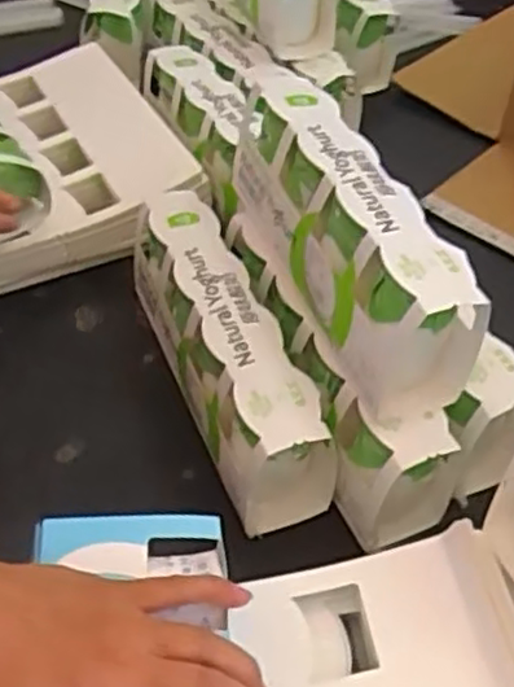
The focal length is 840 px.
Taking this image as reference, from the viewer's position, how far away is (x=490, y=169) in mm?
917

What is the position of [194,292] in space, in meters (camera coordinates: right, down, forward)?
(-0.046, -0.038, 0.623)

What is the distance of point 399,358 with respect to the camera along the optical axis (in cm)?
54.1

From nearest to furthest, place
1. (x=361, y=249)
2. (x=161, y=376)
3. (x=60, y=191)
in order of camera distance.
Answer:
(x=361, y=249)
(x=161, y=376)
(x=60, y=191)

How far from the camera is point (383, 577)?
1.582 ft

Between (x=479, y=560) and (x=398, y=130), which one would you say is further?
(x=398, y=130)

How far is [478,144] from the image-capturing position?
93.9 cm

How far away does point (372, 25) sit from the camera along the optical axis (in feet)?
3.182

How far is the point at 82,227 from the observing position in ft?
2.405

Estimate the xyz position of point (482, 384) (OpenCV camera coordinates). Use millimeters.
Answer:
(154, 28, 569)

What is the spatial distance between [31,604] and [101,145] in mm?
523

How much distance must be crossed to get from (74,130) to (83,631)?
56.2cm

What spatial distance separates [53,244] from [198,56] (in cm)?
27.4

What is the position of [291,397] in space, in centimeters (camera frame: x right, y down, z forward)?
(2.3, 3.5, 55.6)

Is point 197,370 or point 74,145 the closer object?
point 197,370

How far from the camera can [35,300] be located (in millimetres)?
737

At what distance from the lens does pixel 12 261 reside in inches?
28.60

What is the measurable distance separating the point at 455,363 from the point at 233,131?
13.57 inches

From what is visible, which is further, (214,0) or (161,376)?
(214,0)

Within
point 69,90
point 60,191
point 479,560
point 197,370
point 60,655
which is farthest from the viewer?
point 69,90

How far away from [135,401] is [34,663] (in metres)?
0.321

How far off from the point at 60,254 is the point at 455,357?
37.1cm

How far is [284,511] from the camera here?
60.3 cm
